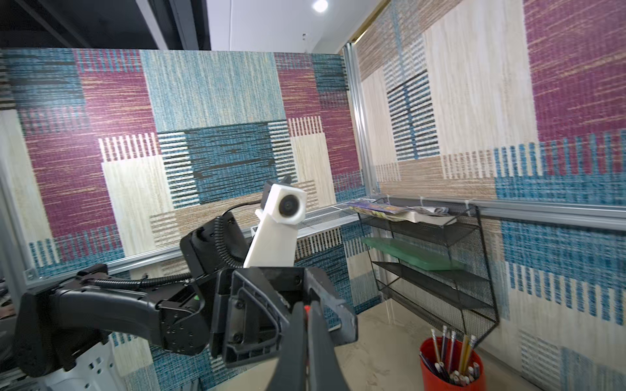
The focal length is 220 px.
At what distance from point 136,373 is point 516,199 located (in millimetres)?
1060

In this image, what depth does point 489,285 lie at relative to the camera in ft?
1.80

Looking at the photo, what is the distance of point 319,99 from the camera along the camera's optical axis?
0.82 m

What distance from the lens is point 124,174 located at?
0.60 meters

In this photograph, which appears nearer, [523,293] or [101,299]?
[101,299]

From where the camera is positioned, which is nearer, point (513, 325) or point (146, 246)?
point (513, 325)

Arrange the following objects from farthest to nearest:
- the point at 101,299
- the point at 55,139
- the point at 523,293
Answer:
the point at 55,139, the point at 523,293, the point at 101,299

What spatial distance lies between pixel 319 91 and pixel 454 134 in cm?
47.5

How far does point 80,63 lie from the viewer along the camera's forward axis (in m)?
0.56

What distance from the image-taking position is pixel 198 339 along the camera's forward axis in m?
0.25

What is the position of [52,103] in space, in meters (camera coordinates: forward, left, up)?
(0.547, 0.640, 0.209)

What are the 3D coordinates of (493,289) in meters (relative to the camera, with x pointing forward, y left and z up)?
(0.551, -0.462, -0.224)

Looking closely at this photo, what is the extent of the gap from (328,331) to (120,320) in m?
0.35

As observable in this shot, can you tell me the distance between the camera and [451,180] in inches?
23.04

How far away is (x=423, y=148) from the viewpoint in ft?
2.10

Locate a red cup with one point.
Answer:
[447,367]

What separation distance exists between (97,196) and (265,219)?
643 millimetres

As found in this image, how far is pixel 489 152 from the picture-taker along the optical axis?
0.49 m
